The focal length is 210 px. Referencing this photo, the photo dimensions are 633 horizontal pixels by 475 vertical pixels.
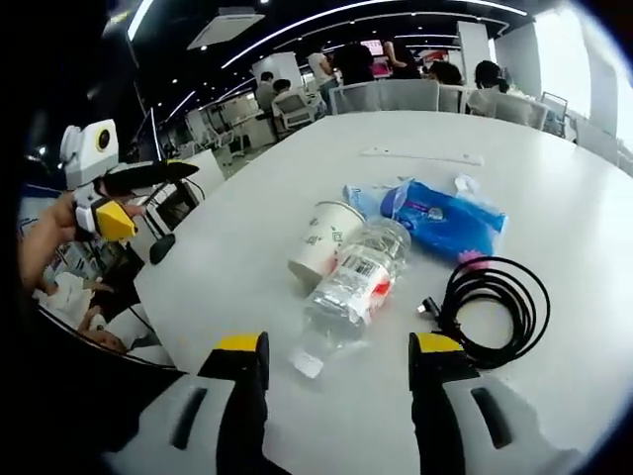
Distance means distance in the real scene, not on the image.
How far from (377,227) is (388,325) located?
10.6 cm

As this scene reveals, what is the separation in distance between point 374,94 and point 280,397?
4.601 ft

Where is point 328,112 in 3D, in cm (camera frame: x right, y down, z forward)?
(-3.8, -144.9, 201.5)

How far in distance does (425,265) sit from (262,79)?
13.323 ft

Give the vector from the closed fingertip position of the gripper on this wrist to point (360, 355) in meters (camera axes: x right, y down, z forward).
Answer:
(0.016, 0.053, 0.050)

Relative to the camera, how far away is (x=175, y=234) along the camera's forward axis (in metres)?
0.48

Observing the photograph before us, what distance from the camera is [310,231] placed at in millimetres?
231

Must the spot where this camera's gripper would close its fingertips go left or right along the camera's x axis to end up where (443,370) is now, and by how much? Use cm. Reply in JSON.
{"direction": "right", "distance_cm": 3.4}

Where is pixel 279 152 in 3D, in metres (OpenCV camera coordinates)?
(-0.197, -0.334, 0.715)

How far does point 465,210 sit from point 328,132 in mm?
720

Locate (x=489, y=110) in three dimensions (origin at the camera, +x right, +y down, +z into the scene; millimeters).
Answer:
(1018, -857, 861)

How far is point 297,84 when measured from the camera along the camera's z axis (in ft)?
13.14

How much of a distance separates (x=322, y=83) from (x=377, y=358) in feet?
9.09

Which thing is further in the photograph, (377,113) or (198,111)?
(198,111)

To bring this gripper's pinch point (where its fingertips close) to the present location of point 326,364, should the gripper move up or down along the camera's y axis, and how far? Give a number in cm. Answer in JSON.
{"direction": "down", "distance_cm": 6.3}

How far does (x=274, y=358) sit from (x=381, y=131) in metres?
0.72

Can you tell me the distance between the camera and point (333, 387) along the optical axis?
159mm

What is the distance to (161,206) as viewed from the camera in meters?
1.57

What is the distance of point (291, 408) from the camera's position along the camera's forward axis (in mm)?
149

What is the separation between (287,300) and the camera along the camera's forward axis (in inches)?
9.63

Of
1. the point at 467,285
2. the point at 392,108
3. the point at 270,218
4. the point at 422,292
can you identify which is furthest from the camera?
the point at 392,108

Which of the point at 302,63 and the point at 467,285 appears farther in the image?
the point at 302,63

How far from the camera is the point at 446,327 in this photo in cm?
15.9

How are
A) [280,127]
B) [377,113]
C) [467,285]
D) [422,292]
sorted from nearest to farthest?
1. [467,285]
2. [422,292]
3. [377,113]
4. [280,127]

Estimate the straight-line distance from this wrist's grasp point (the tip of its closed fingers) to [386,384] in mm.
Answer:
83

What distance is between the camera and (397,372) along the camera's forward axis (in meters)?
0.16
